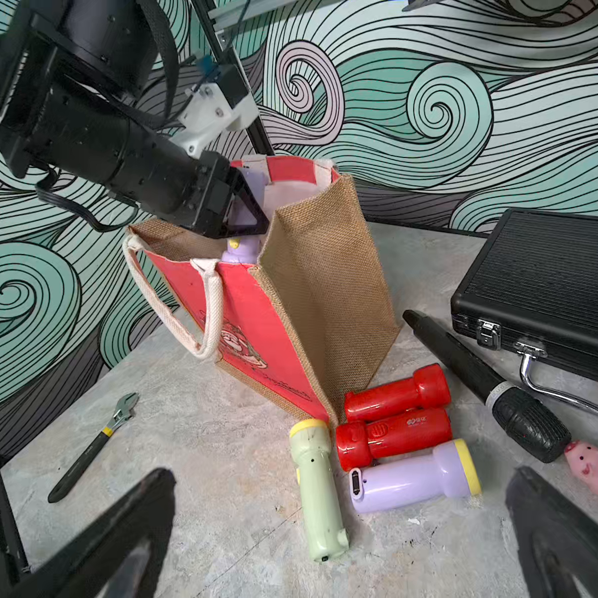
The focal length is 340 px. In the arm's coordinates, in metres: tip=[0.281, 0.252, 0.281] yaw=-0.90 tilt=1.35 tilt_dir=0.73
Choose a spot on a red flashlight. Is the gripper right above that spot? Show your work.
Red flashlight: pixel (415, 430)
Where the gripper would land: below the image
Gap right in the image: about 0.021 m
Gap up in the image: about 0.148 m
Image right, in the arm's axes = (cos(yaw), sin(yaw)) = (cos(-0.90), sin(-0.90)) = (0.622, -0.783)
Image up, in the arm's axes = (-sin(yaw), cos(yaw)) = (0.783, 0.622)
Move = gap right * image right + gap up * image up = 0.021 * (0.622, -0.783) + 0.148 * (0.783, 0.622) = (0.129, 0.076) m
Goal = tip + move = (0.281, 0.252) + (0.129, 0.076) = (0.410, 0.328) m
Distance to move = sqrt(0.129^2 + 0.076^2) = 0.150 m
Lined up (within 0.02 m)? 0.150 >= 0.02, so no
